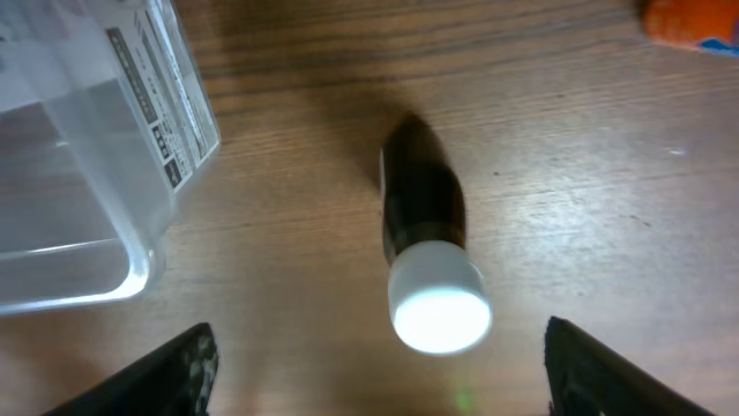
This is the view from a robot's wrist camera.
Input: Give me the direct distance from the bottle at column 426, row 250 to the spot at column 381, row 302.
Output: 150 mm
Input: What's the depth to the bottle at column 426, row 250?
Output: 118 mm
Input: Which is nearer to the camera, would you say: the spot at column 648, row 217 or the spot at column 430, row 71?
Output: the spot at column 430, row 71
Input: The spot at column 443, row 21 or the spot at column 502, row 386, which one's closer?
Output: the spot at column 443, row 21
Input: Which lies at a shorter distance from the camera: the spot at column 329, row 72 or the spot at column 381, row 302?
Output: the spot at column 329, row 72
Input: Give me the range from the camera to the spot at column 557, row 46.
Output: 175 mm
Input: How far from the spot at column 430, row 71 is the spot at column 502, row 386?
Output: 256 mm
